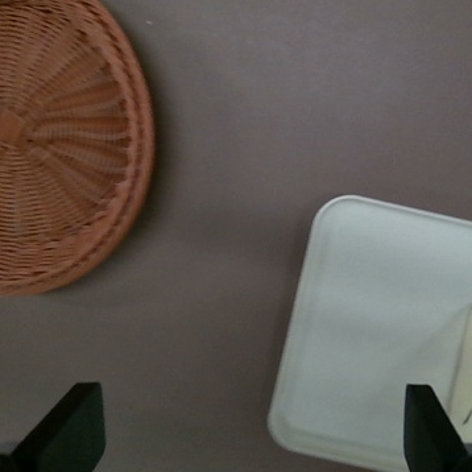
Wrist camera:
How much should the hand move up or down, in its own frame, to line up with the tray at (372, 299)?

72 millimeters down.

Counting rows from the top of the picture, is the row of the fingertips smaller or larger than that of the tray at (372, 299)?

Larger.

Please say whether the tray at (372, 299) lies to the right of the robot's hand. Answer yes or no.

Yes.

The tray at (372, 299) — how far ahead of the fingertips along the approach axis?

Approx. 317 millimeters.

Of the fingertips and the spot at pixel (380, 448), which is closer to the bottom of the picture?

The spot at pixel (380, 448).

